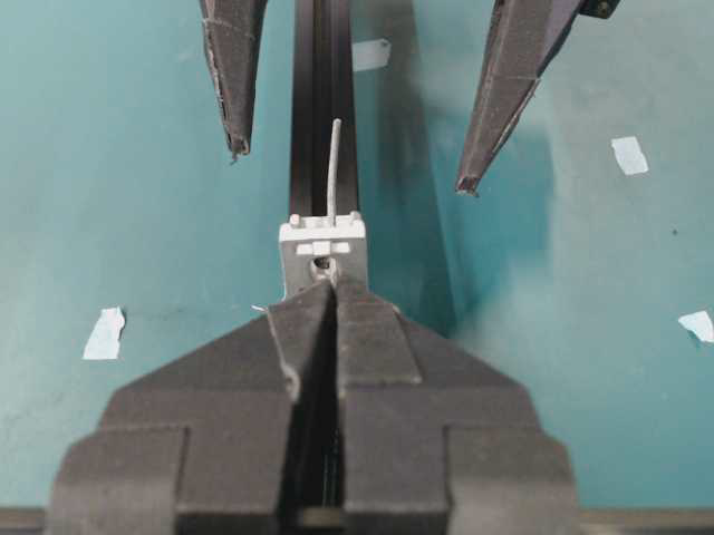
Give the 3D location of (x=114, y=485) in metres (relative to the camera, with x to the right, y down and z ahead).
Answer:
(-0.022, 0.019, 0.068)

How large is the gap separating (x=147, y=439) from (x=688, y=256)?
0.203 m

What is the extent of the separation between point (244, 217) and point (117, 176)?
0.051m

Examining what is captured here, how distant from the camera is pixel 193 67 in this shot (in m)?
0.292

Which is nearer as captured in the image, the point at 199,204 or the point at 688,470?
the point at 688,470

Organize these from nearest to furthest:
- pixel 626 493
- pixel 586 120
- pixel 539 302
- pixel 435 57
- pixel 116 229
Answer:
pixel 626 493, pixel 539 302, pixel 116 229, pixel 586 120, pixel 435 57

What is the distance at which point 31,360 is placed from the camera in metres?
0.214

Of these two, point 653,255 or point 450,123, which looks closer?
point 653,255

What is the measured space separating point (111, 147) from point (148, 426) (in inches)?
8.33

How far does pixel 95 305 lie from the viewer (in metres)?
0.225

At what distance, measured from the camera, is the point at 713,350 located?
21.0cm

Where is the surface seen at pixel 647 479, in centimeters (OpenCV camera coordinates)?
(7.7, 5.3, 18.8)

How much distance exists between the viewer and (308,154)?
20.9 centimetres

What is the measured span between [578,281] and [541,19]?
3.67 inches

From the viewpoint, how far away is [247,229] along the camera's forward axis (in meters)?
0.241

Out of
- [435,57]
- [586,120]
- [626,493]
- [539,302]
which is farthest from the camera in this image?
[435,57]

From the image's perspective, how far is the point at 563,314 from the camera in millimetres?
219

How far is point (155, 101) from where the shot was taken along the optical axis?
0.918 feet

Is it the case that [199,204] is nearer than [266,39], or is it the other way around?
[199,204]

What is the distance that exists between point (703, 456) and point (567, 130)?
0.413 feet

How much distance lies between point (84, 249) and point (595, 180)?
6.86 inches

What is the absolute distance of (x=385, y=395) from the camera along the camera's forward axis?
82mm

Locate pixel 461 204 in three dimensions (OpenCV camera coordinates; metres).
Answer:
(0.037, -0.025, 0.245)
